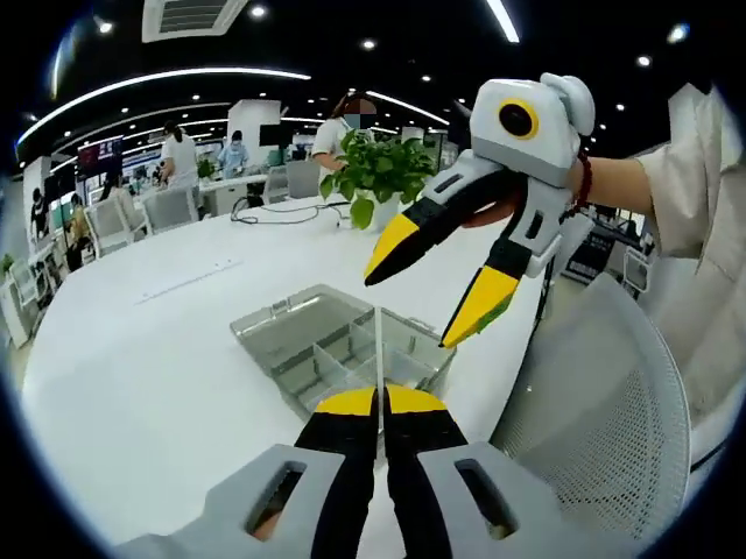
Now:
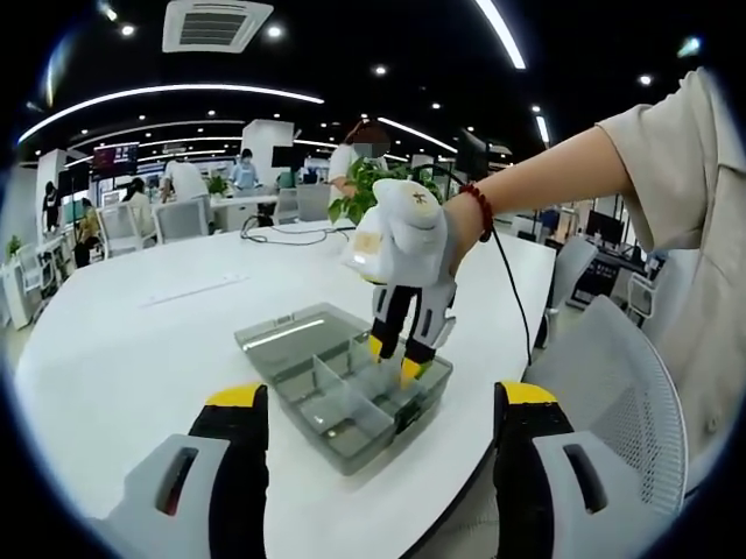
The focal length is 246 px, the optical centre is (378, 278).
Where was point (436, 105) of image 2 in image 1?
[426, 77]
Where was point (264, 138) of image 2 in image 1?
[250, 117]
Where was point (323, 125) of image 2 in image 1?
[310, 101]
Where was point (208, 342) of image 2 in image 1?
[204, 335]
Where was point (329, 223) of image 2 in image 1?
[320, 199]
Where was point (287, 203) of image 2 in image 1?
[277, 181]
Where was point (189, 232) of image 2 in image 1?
[178, 219]
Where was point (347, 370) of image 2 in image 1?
[349, 355]
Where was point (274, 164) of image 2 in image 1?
[262, 143]
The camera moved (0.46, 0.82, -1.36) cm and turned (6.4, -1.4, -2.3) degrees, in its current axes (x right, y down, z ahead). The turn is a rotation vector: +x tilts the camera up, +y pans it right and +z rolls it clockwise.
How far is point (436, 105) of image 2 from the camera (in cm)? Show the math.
Match in image 1: (426, 77)
Lens distortion: too large to triangulate
Depth by eye ≈ 396.6 cm
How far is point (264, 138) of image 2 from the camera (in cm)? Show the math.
Match in image 1: (250, 117)
Lens distortion: too large to triangulate
Depth by eye ≈ 447.8 cm
